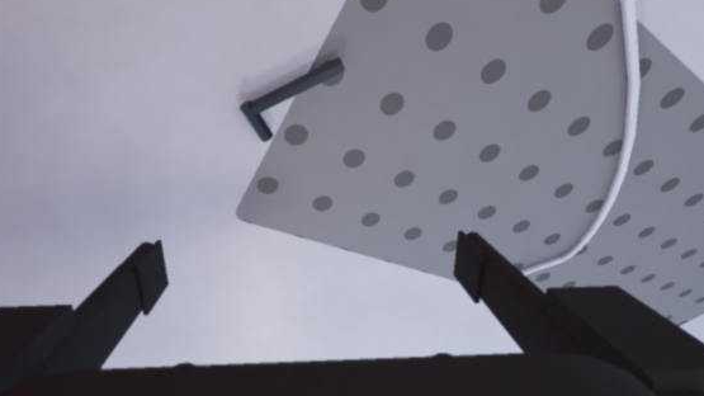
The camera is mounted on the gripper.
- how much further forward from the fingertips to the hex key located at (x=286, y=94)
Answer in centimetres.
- Something like 10.0 cm.
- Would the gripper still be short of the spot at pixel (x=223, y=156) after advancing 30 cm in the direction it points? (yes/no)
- No.
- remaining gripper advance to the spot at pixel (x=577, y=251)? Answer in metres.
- Looks like 0.201 m.
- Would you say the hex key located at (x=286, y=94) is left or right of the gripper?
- My answer: left.
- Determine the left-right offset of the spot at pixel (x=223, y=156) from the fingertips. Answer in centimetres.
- Best guess: 5.5 cm to the left.
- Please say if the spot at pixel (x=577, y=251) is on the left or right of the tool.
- From what I can see, right.
